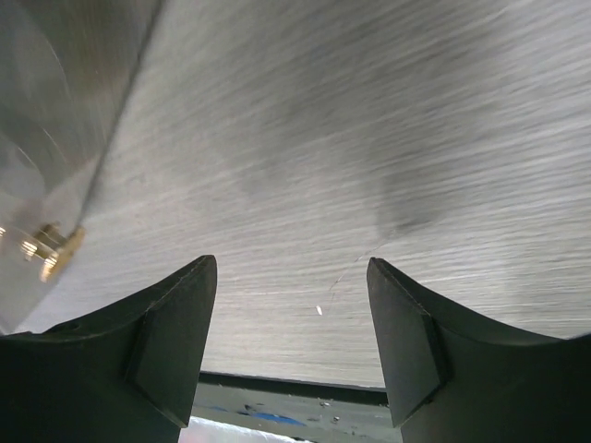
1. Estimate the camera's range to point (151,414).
8.6 cm
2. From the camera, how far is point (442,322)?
8.0 cm
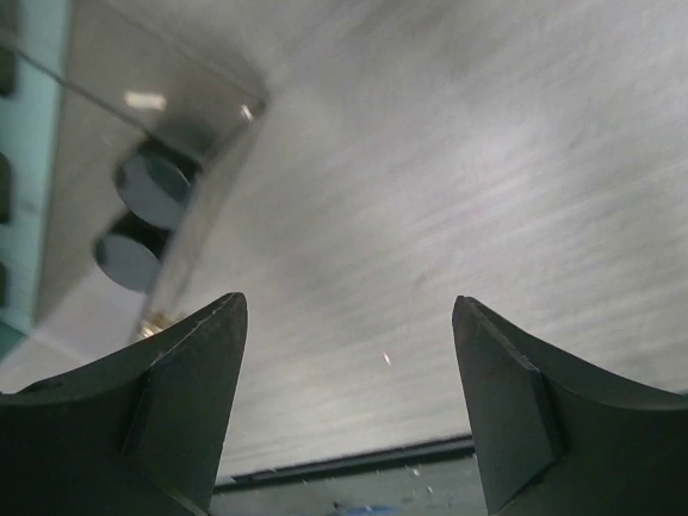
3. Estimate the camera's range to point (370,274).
28.6 cm
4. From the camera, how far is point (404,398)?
35.3 cm
